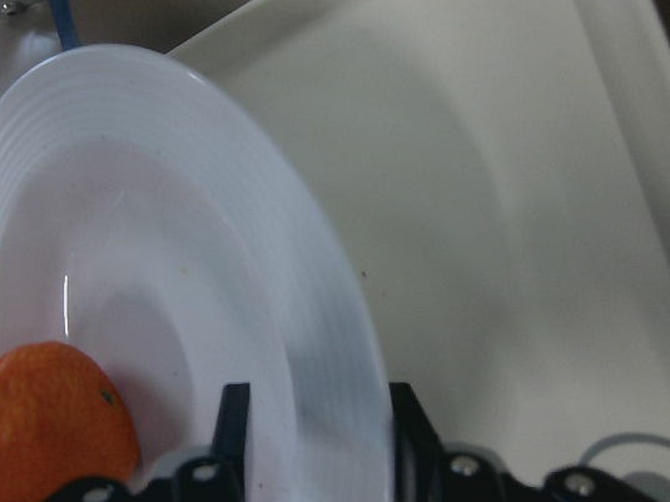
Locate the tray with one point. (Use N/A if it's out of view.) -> 495,159
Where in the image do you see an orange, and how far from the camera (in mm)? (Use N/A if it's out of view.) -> 20,427, 185mm
